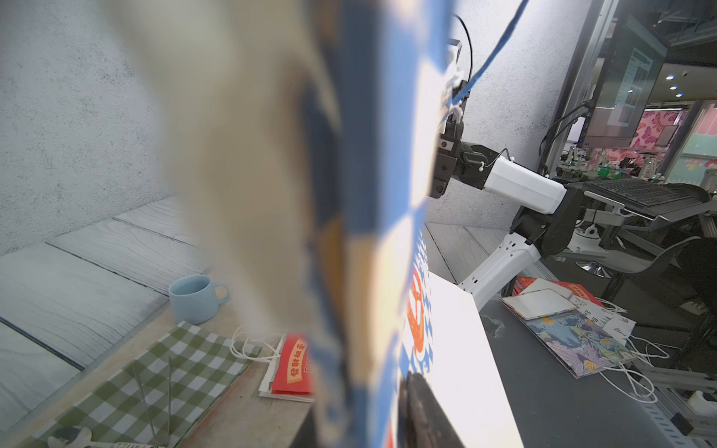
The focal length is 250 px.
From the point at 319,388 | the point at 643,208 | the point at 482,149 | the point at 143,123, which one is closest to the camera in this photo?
the point at 319,388

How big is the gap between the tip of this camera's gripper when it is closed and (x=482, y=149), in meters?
0.388

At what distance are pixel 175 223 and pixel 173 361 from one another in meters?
0.376

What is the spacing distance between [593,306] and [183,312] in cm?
116.3

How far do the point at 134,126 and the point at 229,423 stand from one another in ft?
2.136

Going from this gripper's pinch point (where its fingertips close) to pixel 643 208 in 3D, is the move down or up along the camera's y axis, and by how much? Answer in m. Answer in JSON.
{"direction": "up", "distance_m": 0.108}

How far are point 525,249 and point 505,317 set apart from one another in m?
0.334

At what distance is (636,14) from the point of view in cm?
45.2

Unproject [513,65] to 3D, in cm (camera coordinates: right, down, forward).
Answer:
(35.6, -39.5, 61.2)

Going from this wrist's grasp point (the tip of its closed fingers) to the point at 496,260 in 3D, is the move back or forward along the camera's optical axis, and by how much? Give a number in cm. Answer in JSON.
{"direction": "forward", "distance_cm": 42.9}

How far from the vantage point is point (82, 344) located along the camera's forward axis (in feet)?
1.560

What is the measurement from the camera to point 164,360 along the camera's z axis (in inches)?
19.74

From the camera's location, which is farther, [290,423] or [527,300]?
[527,300]

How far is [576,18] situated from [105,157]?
1.084 meters

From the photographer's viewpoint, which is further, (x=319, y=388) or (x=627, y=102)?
(x=627, y=102)

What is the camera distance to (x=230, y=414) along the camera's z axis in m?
0.448

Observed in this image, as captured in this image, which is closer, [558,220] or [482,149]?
[482,149]

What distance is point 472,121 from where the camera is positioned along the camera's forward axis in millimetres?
670

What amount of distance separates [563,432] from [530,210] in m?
0.404

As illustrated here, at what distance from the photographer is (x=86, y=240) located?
0.518 metres

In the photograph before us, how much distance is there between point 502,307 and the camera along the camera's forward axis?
2.564 ft

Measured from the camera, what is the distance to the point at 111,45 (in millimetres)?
530

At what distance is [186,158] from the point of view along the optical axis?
73 millimetres

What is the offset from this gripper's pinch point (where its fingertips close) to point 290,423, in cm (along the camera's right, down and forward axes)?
(-13.8, 25.8, 35.0)

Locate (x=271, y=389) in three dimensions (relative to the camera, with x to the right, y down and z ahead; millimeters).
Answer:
(-185, 274, 482)

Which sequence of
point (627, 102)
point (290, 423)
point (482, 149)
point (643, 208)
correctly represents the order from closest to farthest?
point (482, 149), point (290, 423), point (643, 208), point (627, 102)

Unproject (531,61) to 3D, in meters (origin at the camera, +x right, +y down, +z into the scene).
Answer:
(0.395, -0.400, 0.604)
